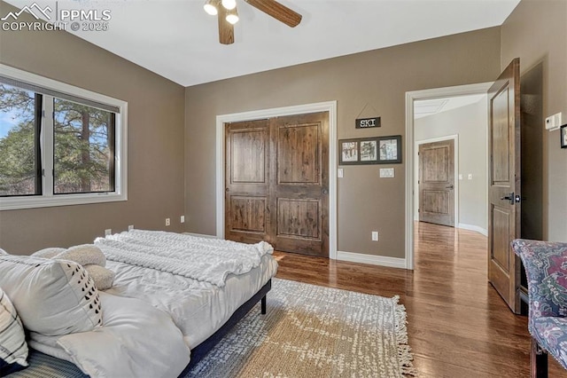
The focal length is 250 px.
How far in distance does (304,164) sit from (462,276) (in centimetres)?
229

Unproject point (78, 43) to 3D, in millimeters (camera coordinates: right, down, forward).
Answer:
(-2383, -1693, 2900)

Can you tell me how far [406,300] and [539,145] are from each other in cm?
168

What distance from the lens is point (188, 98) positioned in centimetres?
440

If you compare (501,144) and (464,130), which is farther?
(464,130)

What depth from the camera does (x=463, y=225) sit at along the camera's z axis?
545cm

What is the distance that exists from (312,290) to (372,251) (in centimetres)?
120

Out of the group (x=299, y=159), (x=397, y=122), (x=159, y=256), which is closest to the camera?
(x=159, y=256)

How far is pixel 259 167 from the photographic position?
394 cm

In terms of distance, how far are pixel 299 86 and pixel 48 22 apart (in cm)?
288

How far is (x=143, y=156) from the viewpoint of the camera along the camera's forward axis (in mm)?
3707

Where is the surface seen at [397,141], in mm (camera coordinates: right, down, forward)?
(1390, -579, 3047)

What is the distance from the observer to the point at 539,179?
2.04m

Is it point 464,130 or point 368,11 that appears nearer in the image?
point 368,11

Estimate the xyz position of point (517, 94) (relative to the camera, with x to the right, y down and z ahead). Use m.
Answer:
(1.86, -0.75, 1.99)

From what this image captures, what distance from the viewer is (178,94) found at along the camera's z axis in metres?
4.29

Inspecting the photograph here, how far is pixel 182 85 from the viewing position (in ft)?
14.3

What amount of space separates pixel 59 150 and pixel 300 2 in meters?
3.04

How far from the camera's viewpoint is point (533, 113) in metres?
2.12

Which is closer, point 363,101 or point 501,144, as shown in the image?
point 501,144

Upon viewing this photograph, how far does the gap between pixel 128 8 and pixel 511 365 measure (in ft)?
13.4

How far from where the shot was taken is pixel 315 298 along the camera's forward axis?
7.32 ft

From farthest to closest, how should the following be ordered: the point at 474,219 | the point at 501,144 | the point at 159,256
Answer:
the point at 474,219 → the point at 501,144 → the point at 159,256
